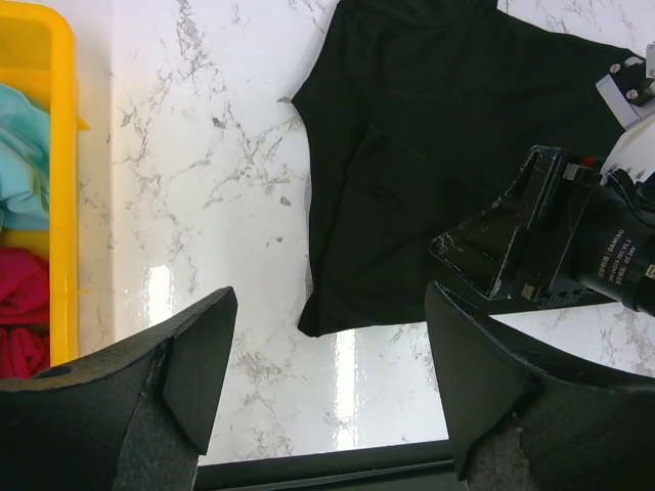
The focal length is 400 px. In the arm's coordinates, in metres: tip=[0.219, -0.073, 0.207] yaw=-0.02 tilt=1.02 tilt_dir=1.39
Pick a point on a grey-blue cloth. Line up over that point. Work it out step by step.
Grey-blue cloth: pixel (24, 122)
Going straight down, the gripper lands at: (269, 296)
Error right in the image ≈ -0.178 m
Error up in the image ≈ 0.122 m
Image right, in the arm's axes = (cos(yaw), sin(yaw)) = (cos(-0.02), sin(-0.02)) = (1.000, -0.020)
Image up, in the arm's axes = (-sin(yaw), cos(yaw)) = (0.020, 1.000)
Move = error right · image right + error up · image up = -0.178 · (1.000, -0.020) + 0.122 · (0.020, 1.000) = (-0.176, 0.126) m
Target = tip + move = (0.219, -0.073) + (-0.176, 0.126) = (0.043, 0.053) m
Length of the move = √((-0.176)² + 0.126²) = 0.216 m
Lined up already (within 0.02 m)? 0.216 ≥ 0.02, so no
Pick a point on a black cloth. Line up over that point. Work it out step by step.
Black cloth: pixel (426, 99)
Going straight down, the gripper lands at: (269, 296)
Error right in the image ≈ 0.147 m
Error up in the image ≈ 0.191 m
Image right, in the arm's axes = (cos(yaw), sin(yaw)) = (cos(-0.02), sin(-0.02)) = (1.000, -0.020)
Image up, in the arm's axes = (-sin(yaw), cos(yaw)) = (0.020, 1.000)
Move = error right · image right + error up · image up = 0.147 · (1.000, -0.020) + 0.191 · (0.020, 1.000) = (0.151, 0.188) m
Target = tip + move = (0.219, -0.073) + (0.151, 0.188) = (0.370, 0.115) m
Length of the move = √(0.151² + 0.188²) = 0.241 m
Lined up already (within 0.02 m)? 0.241 ≥ 0.02, so no
